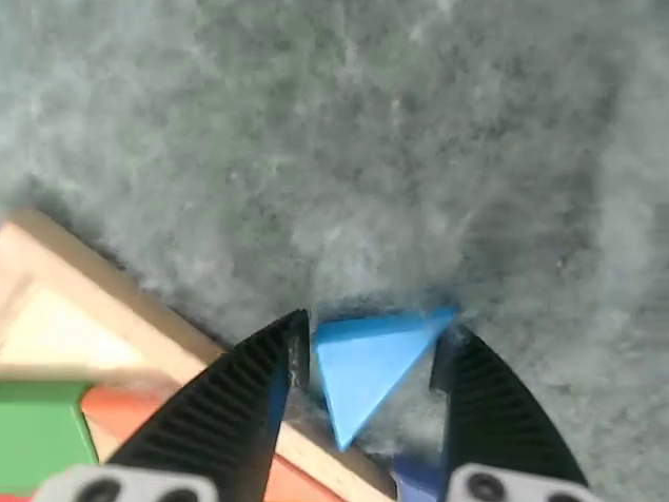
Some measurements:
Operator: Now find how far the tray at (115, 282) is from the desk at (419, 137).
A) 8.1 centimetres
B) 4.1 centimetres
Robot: A) 8.1 centimetres
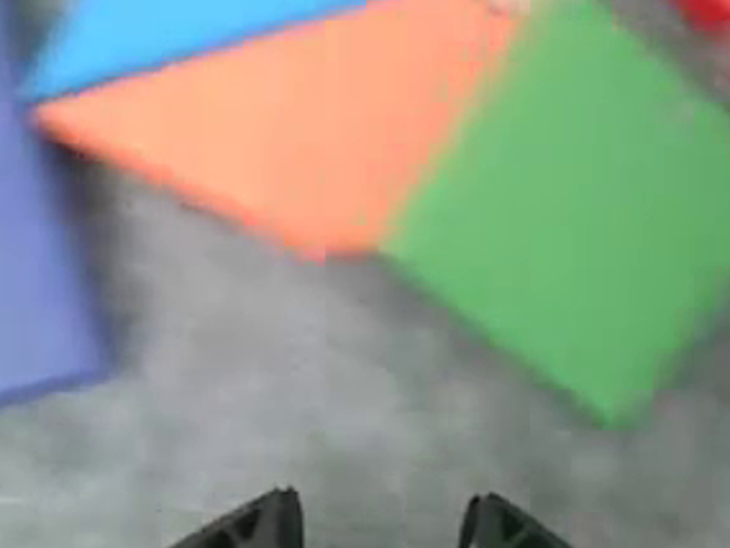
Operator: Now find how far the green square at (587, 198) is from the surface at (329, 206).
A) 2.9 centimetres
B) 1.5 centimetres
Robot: A) 2.9 centimetres
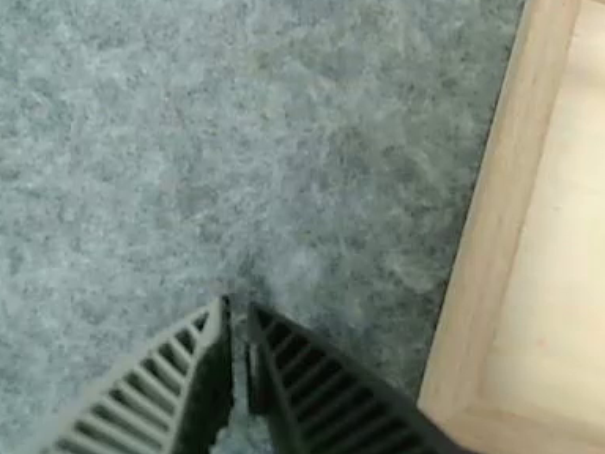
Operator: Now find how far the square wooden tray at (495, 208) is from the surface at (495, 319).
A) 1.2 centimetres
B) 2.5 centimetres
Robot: B) 2.5 centimetres
